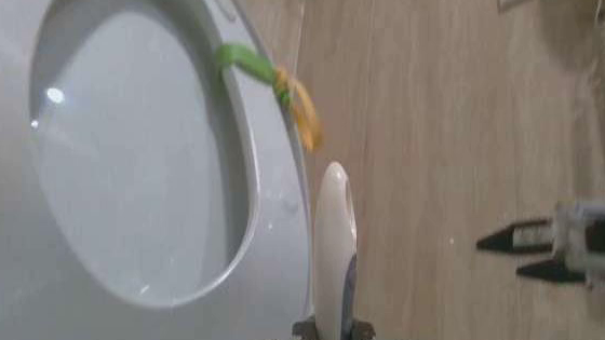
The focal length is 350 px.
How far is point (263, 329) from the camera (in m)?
0.345
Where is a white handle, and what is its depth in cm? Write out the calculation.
Position in the image: (334, 242)
Endpoints: (313, 267), (354, 267)
Size in pixels = 354 - 313 = 41 px
Actual size ≈ 2.1 cm
Distance = focal length × actual size / size in pixels = 350 × 2.1 / 41 = 17.9 cm
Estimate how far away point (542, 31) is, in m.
0.618
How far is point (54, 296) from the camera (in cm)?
21.3
